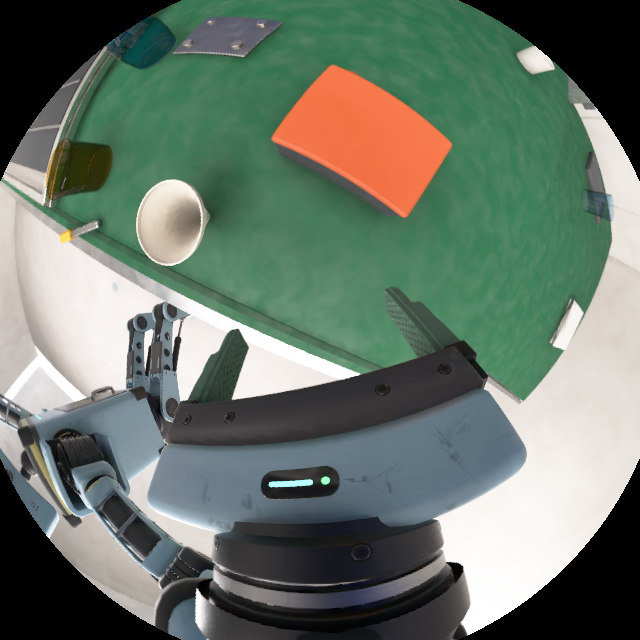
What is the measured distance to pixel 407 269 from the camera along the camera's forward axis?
281 millimetres

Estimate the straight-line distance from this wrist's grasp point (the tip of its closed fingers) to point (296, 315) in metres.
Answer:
0.16

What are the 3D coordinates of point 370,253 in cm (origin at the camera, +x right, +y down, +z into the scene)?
(6.8, -9.0, 26.8)

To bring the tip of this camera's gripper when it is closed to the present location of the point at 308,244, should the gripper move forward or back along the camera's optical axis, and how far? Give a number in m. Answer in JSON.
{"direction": "forward", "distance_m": 0.106}

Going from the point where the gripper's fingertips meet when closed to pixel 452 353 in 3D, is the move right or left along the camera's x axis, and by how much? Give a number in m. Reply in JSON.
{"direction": "right", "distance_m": 0.050}

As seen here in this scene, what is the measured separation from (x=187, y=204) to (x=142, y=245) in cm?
7.2

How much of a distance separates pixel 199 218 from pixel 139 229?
0.296 ft

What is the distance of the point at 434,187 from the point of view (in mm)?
222

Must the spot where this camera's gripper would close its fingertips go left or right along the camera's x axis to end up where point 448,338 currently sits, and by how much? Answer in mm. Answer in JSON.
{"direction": "right", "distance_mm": 64}

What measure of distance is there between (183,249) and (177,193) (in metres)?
0.06

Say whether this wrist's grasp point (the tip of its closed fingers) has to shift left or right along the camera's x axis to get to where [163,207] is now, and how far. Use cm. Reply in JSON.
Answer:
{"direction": "left", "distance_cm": 16.5}

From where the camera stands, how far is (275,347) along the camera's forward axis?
0.37 metres

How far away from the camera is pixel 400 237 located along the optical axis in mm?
258

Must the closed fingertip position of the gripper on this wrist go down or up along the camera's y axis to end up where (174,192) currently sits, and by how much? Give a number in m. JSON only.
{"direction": "up", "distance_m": 0.132}

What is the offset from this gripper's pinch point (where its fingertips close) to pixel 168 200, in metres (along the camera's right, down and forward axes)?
(-0.157, -0.128, 0.006)

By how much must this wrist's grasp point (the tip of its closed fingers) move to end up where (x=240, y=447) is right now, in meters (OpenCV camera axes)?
(-0.017, 0.037, -0.103)

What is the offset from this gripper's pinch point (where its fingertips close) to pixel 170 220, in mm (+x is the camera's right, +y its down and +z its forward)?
(-167, -115, 28)

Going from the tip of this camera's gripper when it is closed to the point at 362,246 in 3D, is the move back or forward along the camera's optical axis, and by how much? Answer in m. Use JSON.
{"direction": "forward", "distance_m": 0.111}

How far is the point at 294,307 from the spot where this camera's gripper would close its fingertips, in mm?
153

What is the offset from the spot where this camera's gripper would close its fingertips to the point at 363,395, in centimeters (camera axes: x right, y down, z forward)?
(1.8, 2.2, -9.5)
